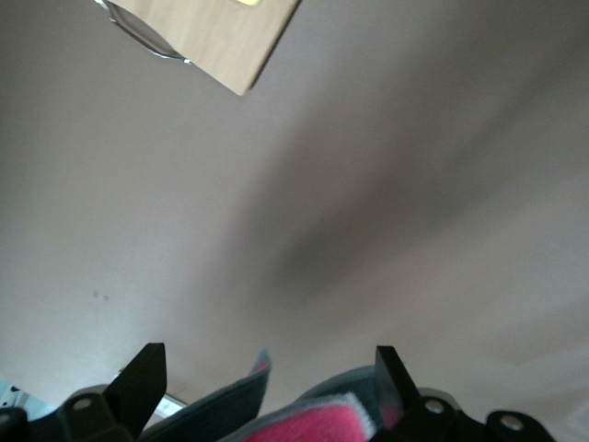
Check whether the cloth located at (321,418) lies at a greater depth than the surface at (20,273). No.
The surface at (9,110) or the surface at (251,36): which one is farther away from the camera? The surface at (9,110).
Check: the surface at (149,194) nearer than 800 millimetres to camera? Yes.
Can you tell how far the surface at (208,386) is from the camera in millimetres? 751 millimetres.
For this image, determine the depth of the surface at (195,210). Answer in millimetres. 475 millimetres.
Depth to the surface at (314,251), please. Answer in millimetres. 473 millimetres.
